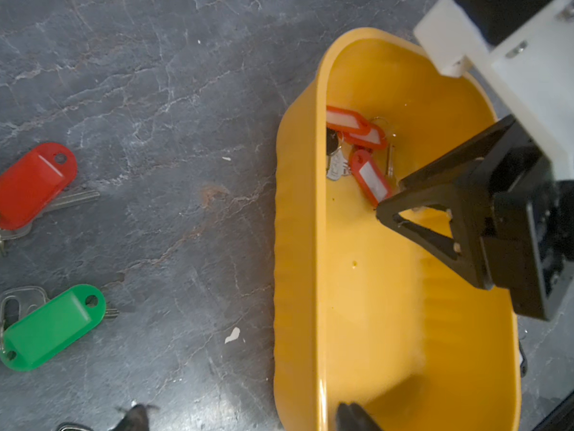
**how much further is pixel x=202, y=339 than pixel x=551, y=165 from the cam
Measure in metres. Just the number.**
0.029

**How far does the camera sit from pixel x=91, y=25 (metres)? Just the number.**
0.173

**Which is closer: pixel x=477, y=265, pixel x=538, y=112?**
pixel x=538, y=112

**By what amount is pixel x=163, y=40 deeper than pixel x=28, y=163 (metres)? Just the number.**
0.051

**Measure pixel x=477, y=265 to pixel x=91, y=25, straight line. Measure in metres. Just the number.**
0.243

